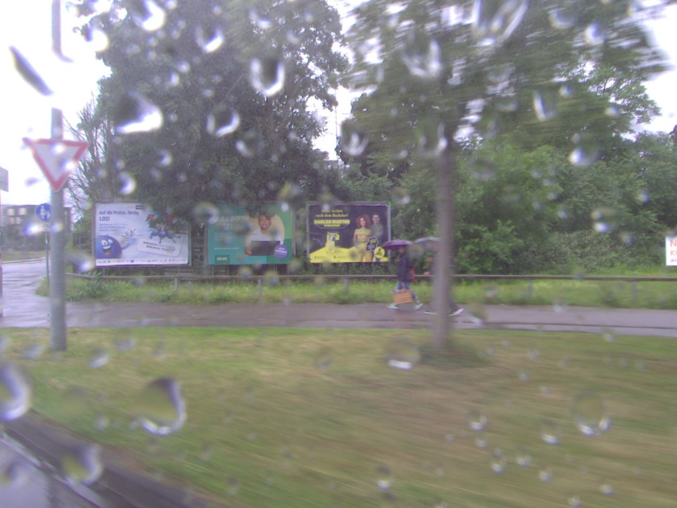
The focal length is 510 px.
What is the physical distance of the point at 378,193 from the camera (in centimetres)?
2538

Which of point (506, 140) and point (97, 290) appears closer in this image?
point (506, 140)

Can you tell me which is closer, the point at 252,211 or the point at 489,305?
the point at 489,305

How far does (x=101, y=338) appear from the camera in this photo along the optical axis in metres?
9.31

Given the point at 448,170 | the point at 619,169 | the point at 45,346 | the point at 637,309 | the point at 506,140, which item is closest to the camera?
the point at 448,170

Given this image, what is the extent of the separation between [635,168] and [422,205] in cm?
2113

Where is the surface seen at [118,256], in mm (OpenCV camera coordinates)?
(-8930, 100, 21740)

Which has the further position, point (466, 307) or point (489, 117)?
point (466, 307)

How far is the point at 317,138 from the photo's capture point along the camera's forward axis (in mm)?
23796

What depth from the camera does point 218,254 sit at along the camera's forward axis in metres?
22.3

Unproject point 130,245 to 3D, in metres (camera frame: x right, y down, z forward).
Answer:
(-8.51, -0.33, 21.81)

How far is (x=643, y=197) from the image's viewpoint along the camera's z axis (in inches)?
1312

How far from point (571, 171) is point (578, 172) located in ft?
7.25

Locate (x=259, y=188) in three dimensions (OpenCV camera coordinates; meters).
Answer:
(-3.68, -2.96, 24.53)

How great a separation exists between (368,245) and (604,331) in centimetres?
1461

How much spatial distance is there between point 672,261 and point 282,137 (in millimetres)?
20109

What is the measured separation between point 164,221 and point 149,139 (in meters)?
3.20

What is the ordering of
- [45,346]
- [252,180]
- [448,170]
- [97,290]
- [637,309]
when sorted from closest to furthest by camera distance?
[448,170] < [45,346] < [637,309] < [97,290] < [252,180]

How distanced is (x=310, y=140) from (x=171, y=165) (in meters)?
5.48

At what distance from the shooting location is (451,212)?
6.61 meters

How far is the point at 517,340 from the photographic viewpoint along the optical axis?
8.38 metres

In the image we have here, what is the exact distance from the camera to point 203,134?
21.0 m

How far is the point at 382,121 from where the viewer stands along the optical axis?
5898mm
